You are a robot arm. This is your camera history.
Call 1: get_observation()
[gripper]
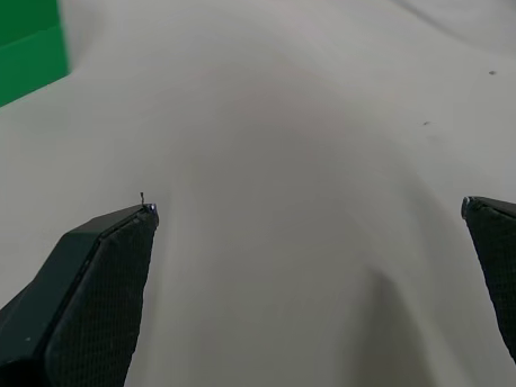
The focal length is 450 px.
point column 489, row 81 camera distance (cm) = 20.4
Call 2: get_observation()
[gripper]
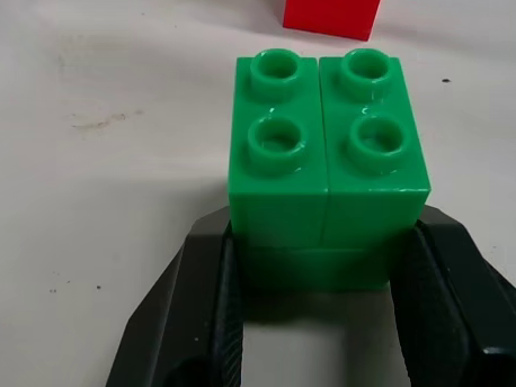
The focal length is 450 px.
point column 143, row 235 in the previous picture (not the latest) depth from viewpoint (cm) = 9.4
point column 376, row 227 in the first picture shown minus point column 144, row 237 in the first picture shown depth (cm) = 4.1
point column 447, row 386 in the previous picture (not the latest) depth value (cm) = 10.8
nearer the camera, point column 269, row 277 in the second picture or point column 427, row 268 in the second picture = point column 427, row 268 in the second picture
